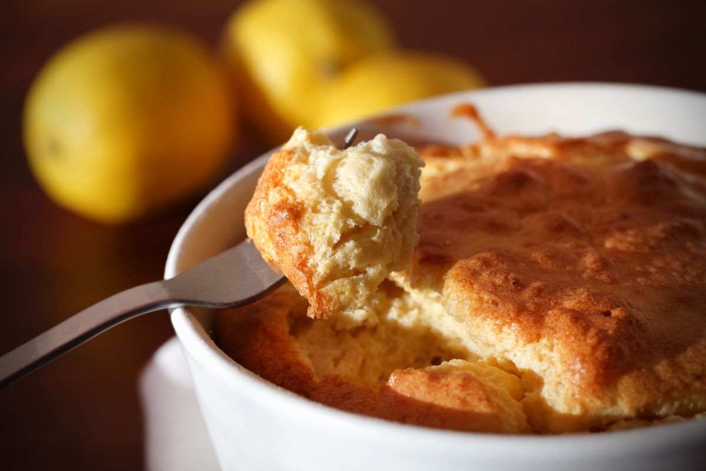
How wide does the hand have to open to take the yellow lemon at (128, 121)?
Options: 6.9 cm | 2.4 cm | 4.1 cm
6.9 cm
